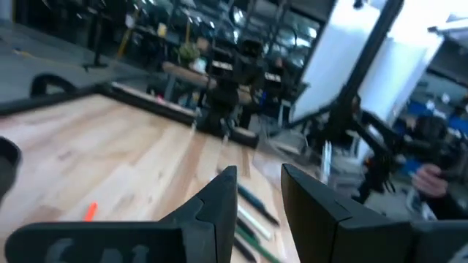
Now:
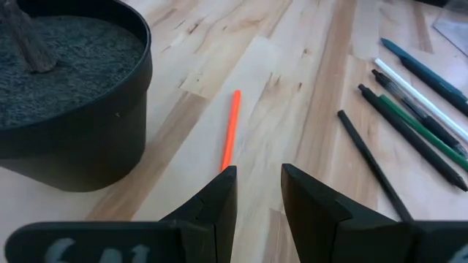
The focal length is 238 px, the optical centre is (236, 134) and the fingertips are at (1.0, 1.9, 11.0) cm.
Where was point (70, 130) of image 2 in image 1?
out of view
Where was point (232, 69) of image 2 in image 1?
[94, 187]
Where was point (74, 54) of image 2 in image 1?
out of view
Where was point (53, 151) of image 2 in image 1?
out of view
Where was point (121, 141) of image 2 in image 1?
out of view
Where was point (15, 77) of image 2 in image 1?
out of view
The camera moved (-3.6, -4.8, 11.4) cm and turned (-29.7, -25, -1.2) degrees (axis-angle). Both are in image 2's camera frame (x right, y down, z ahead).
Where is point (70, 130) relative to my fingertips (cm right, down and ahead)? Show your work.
Match in image 1: out of view, so can't triangulate
Depth by eye ≈ 11.0 cm
Right of the camera = (x - centre x) * depth / focal length = (70 - 236) * 11.0 / 238 = -7.7 cm
Down from the camera = (y - centre y) * depth / focal length = (130 - 134) * 11.0 / 238 = -0.2 cm
From the fingertips = (right, down, depth) - fingertips = (-7.7, -0.2, 11.0) - (1.0, 1.9, 11.0) = (-8.7, -2.1, 0.0) cm
Between the fingers? no
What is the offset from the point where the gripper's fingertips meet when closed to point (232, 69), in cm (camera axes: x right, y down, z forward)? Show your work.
Match in image 1: (94, 187)
Lens distortion: small
Corrected for the turn = (94, 187) rotated by (29.7, 25, 1.2) degrees = (212, 58)
Shift in x = 212 - 232 = -20 px
Pixels from centre = 212 - 236 = -24 px
Depth = (focal length * move right - pixels from centre * move ahead) / shift = (238 * (-3.6) - (-24) * 11.4) / (-20) = (-856.8 - (-273.6)) / (-20) = -583.2 / (-20) = 29.2 cm
Right of the camera = (x - centre x) * depth / focal length = (232 - 236) * 29.2 / 238 = -0.5 cm
Down from the camera = (y - centre y) * depth / focal length = (69 - 134) * 29.2 / 238 = -8.0 cm
From the fingertips = (right, down, depth) - fingertips = (-0.5, -8.0, 29.2) - (1.0, 1.9, 11.0) = (-1.5, -9.9, 18.2) cm
Between the fingers? no
